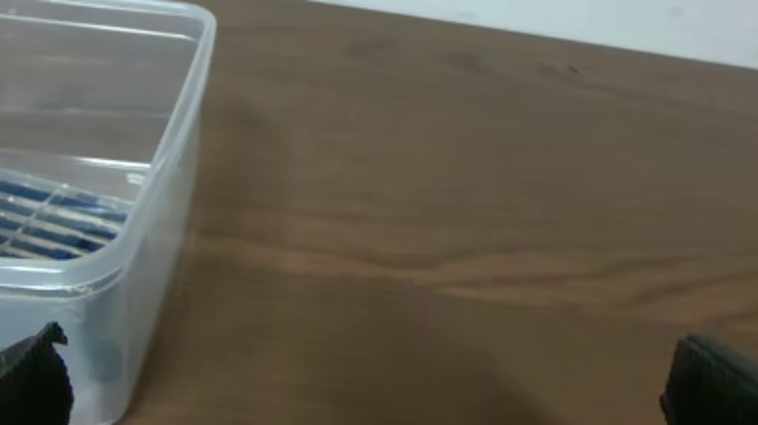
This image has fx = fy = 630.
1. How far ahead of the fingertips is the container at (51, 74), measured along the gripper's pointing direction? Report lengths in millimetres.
238
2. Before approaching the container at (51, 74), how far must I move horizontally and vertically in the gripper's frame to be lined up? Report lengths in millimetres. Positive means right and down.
-162, 22
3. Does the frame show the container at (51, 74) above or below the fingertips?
above
